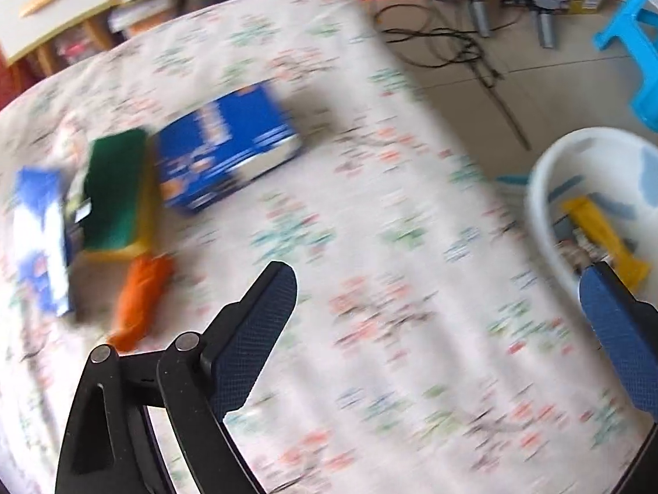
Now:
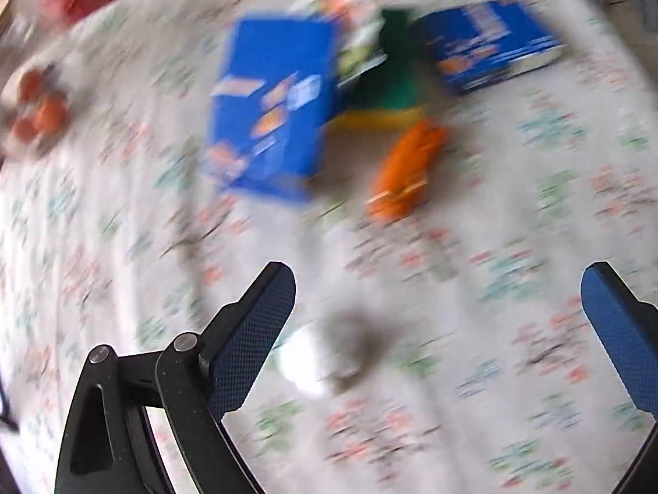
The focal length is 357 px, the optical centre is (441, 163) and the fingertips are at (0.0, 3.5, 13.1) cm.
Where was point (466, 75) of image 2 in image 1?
[183, 197]
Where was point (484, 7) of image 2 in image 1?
[212, 108]
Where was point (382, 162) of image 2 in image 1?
[122, 295]
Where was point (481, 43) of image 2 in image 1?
[199, 156]
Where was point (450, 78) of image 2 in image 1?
[168, 202]
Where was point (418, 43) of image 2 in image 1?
[152, 164]
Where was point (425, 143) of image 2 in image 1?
[144, 278]
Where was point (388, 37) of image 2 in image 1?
[104, 176]
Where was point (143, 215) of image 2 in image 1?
[5, 331]
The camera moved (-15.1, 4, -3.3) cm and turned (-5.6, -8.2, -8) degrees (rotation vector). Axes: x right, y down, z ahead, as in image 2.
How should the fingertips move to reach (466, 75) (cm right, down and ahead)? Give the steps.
Match in image 1: (183, 197)
Lens distortion: too large to triangulate
Depth ≈ 23.3 cm
Right of the camera ≈ 1.7 cm
Down from the camera ≈ -5.9 cm
From the fingertips = (right, down, depth) - fingertips = (1.7, -5.9, 23.3) - (0.0, 3.5, 13.1) = (1.7, -9.4, 10.2) cm
Would the fingertips close on that exact spot? no
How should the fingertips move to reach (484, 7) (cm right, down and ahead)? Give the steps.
Match in image 1: (212, 108)
Lens distortion: too large to triangulate
Depth ≈ 26.0 cm
Right of the camera ≈ 3.4 cm
Down from the camera ≈ -12.3 cm
From the fingertips = (right, down, depth) - fingertips = (3.4, -12.3, 26.0) - (0.0, 3.5, 13.1) = (3.4, -15.8, 12.9) cm
Would the fingertips close on that exact spot? no
